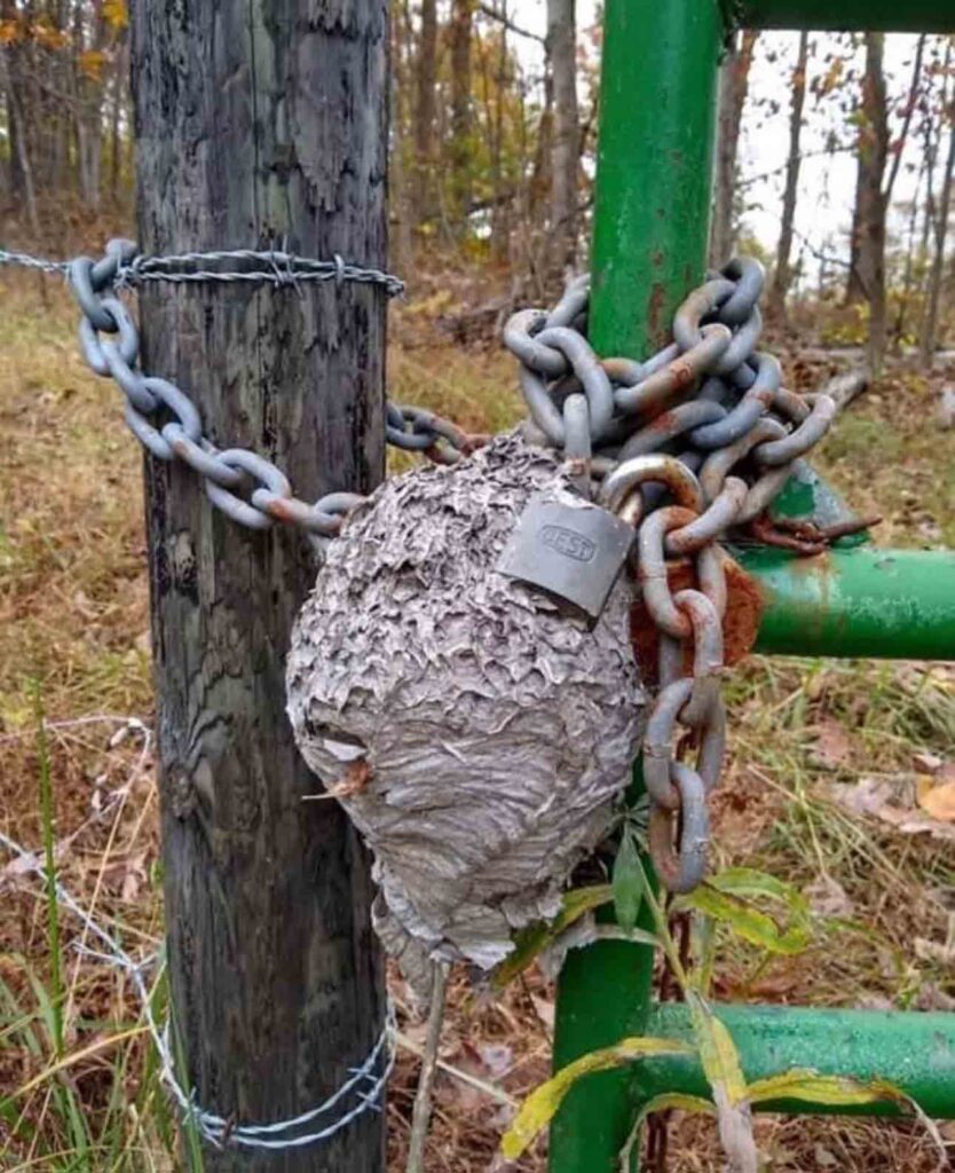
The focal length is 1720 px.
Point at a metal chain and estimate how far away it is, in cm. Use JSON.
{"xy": [575, 410], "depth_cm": 71.2}
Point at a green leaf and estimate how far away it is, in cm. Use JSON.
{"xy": [569, 1077], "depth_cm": 75.5}
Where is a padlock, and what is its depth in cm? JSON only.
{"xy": [568, 550], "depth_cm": 69.7}
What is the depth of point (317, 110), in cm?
79.6
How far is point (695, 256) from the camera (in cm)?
74.4
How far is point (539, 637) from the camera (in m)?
0.70
